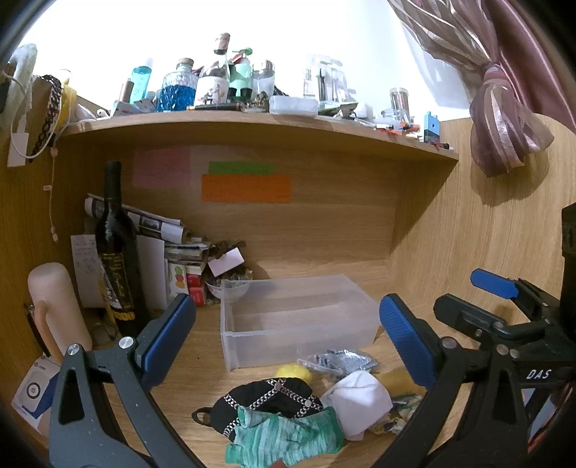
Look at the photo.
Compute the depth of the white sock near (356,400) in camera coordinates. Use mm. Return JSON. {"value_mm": 176}
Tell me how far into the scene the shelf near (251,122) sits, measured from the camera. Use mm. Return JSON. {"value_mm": 272}
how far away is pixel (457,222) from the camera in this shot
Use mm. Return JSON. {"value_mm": 382}
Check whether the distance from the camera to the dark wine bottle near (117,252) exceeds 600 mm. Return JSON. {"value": false}
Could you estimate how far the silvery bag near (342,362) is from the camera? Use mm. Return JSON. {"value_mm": 269}
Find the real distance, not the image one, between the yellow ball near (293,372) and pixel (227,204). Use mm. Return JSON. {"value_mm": 364}
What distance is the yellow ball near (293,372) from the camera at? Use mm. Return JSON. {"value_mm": 239}
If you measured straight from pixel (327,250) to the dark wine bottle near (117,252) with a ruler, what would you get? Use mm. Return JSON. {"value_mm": 466}
